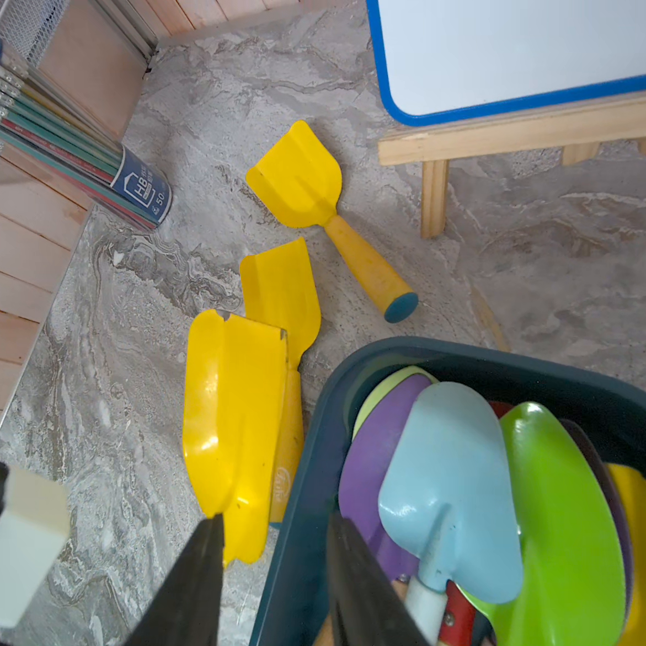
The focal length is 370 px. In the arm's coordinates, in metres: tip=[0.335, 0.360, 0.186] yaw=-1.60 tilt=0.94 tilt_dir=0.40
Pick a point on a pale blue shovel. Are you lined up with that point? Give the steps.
Pale blue shovel: pixel (444, 504)
Spot straight below the gripper: (396, 507)
Offset right in the image ≈ 0.024 m
Offset up in the image ≈ 0.003 m
Image right, in the arm's axes = (cos(yaw), sin(yaw)) = (cos(-1.60), sin(-1.60)) = (-0.029, -1.000)
Image up, in the arm's axes = (-sin(yaw), cos(yaw)) = (1.000, -0.029)
Move = offset right × image right + offset up × image up = 0.024 × (-0.029, -1.000) + 0.003 × (1.000, -0.029) = (0.002, -0.024) m
Goal = tip + move = (0.335, 0.360) + (0.002, -0.024) = (0.337, 0.336) m
Length of the move = √(0.002² + (-0.024)²) = 0.024 m
Lined up (within 0.02 m)? 0.024 ≥ 0.02, so no
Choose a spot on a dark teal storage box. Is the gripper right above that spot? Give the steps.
Dark teal storage box: pixel (639, 435)
Spot straight below the gripper: (396, 507)
Offset right in the image ≈ 0.107 m
Offset up in the image ≈ 0.031 m
Image right, in the arm's axes = (cos(yaw), sin(yaw)) = (cos(-1.60), sin(-1.60)) = (-0.029, -1.000)
Image up, in the arm's axes = (-sin(yaw), cos(yaw)) = (1.000, -0.029)
Move = offset right × image right + offset up × image up = 0.107 × (-0.029, -1.000) + 0.031 × (1.000, -0.029) = (0.028, -0.108) m
Goal = tip + move = (0.335, 0.360) + (0.028, -0.108) = (0.363, 0.252) m
Length of the move = √(0.028² + (-0.108)²) = 0.112 m
Lined up (within 0.02 m)? 0.112 ≥ 0.02, so no
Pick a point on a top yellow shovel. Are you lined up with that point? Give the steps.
Top yellow shovel: pixel (297, 180)
Spot straight below the gripper: (396, 507)
Offset right in the image ≈ -0.070 m
Offset up in the image ≈ 0.252 m
Image right, in the arm's axes = (cos(yaw), sin(yaw)) = (cos(-1.60), sin(-1.60)) = (-0.029, -1.000)
Image up, in the arm's axes = (-sin(yaw), cos(yaw)) = (1.000, -0.029)
Move = offset right × image right + offset up × image up = -0.070 × (-0.029, -1.000) + 0.252 × (1.000, -0.029) = (0.254, 0.063) m
Goal = tip + move = (0.335, 0.360) + (0.254, 0.063) = (0.589, 0.423) m
Length of the move = √(0.254² + 0.063²) = 0.262 m
Lined up (within 0.02 m)? 0.262 ≥ 0.02, so no
